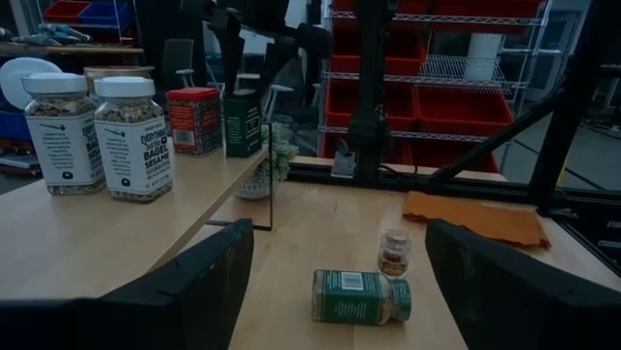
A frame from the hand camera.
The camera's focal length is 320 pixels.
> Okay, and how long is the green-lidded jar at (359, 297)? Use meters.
0.105 m.
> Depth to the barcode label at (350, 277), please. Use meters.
0.356 m.
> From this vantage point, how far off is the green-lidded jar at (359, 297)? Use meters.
0.333 m.
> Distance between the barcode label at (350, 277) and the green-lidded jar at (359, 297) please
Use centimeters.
2.8 cm.
